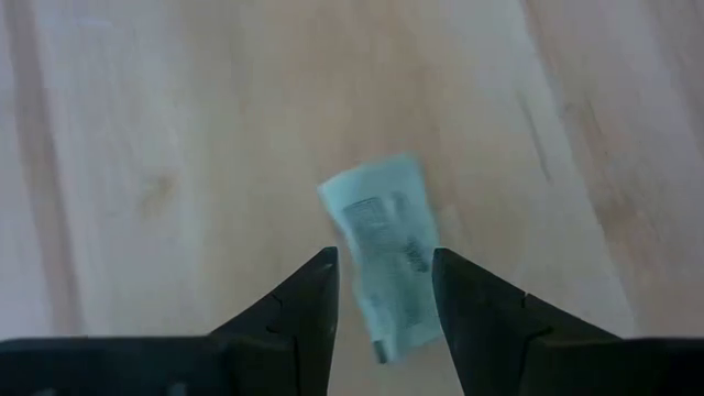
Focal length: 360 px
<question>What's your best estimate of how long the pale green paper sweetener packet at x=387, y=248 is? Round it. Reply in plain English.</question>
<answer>It comes to about 6 cm.</answer>
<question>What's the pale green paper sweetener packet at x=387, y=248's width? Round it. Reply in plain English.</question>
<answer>3 cm or so.</answer>
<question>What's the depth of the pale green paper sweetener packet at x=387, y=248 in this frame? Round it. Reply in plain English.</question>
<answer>12 cm or so.</answer>
